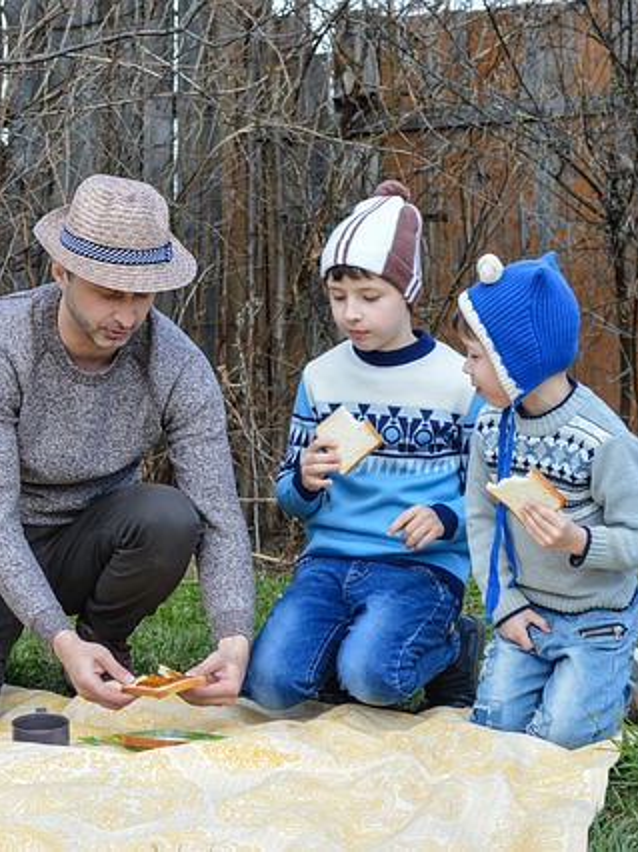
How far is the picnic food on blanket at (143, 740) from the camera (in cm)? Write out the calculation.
Opposite edges: (88, 744), (216, 733)
True size: about 27.0 cm
Apparent size = sqrt((216 - 88)^2 + (744 - 733)^2) = 128 px
Focal length: about 1590 px
Distance from the camera = focal length * true size / apparent size = 1590 * 27.0 / 128 = 335.4 cm
